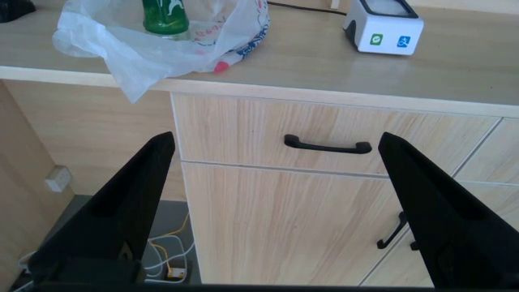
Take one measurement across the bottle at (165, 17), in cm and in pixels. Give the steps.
Physical span: about 6.1 cm
Opposite edges: (144, 17), (187, 17)
Apparent span = 187 - 144 = 43 px
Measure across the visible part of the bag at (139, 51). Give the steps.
Physical span: about 22.7 cm
Opposite edges: (61, 51), (250, 51)
Apparent span = 250 - 61 = 189 px
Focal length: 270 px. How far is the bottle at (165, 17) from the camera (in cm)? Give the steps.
Depth = focal length * physical span / apparent span = 270 * 6.1 / 43 = 38.3 cm
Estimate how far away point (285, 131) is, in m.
0.38
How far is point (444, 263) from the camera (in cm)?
8.4
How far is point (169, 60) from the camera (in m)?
0.29
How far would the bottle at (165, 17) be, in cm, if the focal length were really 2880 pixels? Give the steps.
Depth = focal length * physical span / apparent span = 2880 * 6.1 / 43 = 408.6 cm
